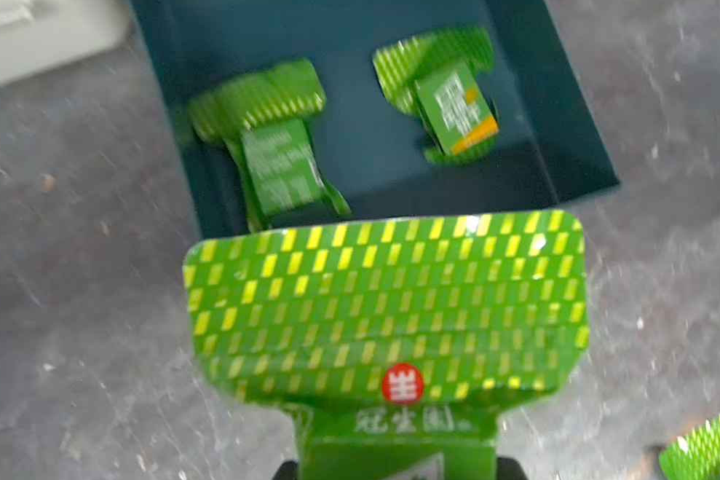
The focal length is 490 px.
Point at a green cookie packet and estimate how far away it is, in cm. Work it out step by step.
Location: (251, 114)
Edge pixels: (249, 73), (280, 215)
Apparent size = sqrt((280 - 249)^2 + (215 - 73)^2) = 145 px
Physical size: about 7.4 cm
Depth = focal length * physical size / apparent size = 490 * 7.4 / 145 = 25.0 cm
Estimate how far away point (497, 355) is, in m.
0.080
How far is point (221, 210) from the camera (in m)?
0.254
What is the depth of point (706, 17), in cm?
30.6
